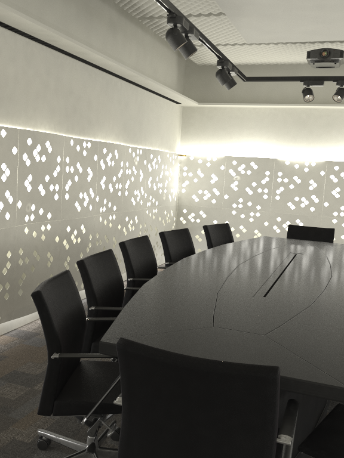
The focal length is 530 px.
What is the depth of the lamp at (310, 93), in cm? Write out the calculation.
Opposite edges: (303, 83), (324, 83)
Actual size ≈ 18.8 cm
Apparent size = 324 − 303 = 21 px
Distance = focal length × actual size / apparent size = 530 × 18.8 / 21 = 474.5 cm
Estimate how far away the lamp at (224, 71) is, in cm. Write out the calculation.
Opposite edges: (218, 58), (226, 83)
Actual size ≈ 20.3 cm
Apparent size = √((226 − 218)² + (83 − 58)²) = 26 px
Distance = focal length × actual size / apparent size = 530 × 20.3 / 26 = 413.8 cm
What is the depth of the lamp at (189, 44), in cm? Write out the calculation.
Opposite edges: (190, 28), (188, 57)
Actual size ≈ 18.1 cm
Apparent size = √((190 − 188)² + (57 − 28)²) = 29 px
Distance = focal length × actual size / apparent size = 530 × 18.1 / 29 = 330.8 cm
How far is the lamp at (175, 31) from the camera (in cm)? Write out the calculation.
Opposite edges: (172, 12), (175, 50)
Actual size ≈ 21.9 cm
Apparent size = √((175 − 172)² + (50 − 12)²) = 38 px
Distance = focal length × actual size / apparent size = 530 × 21.9 / 38 = 305.4 cm
